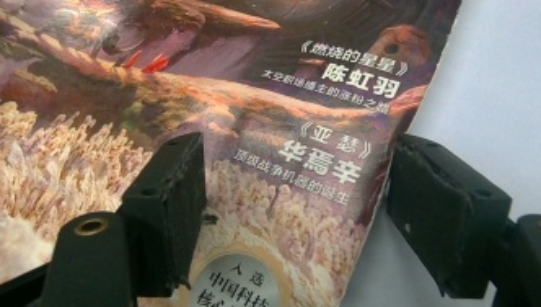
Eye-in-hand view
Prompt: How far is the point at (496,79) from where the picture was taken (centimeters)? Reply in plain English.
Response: The z-distance from the camera to the point at (496,79) is 12.5 centimeters.

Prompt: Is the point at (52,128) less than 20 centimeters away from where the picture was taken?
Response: Yes

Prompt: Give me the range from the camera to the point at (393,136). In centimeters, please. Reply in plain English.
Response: Looking through the camera, the point at (393,136) is about 9.4 centimeters away.

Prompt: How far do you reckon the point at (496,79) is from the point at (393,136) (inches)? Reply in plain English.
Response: The direct distance between the point at (496,79) and the point at (393,136) works out to 2.4 inches.

